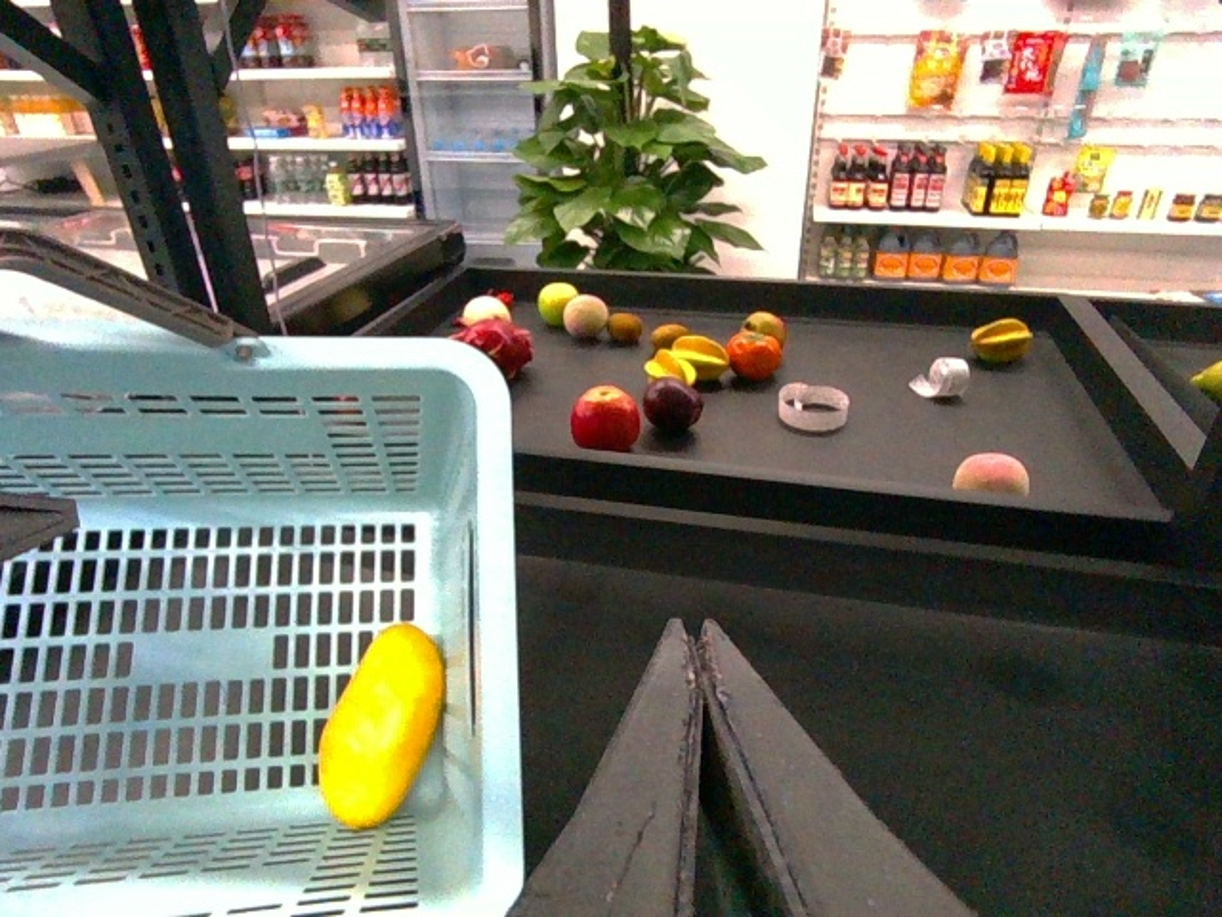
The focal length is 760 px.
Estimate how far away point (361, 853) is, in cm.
41.6
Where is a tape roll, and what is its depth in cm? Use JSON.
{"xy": [812, 405], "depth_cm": 111.2}
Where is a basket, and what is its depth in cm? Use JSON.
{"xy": [485, 574], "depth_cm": 35.8}
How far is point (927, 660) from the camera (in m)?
0.687
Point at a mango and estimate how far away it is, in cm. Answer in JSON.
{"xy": [382, 728], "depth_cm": 45.3}
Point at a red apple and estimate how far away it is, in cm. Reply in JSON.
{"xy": [606, 417], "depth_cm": 100.2}
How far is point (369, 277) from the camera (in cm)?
134.1
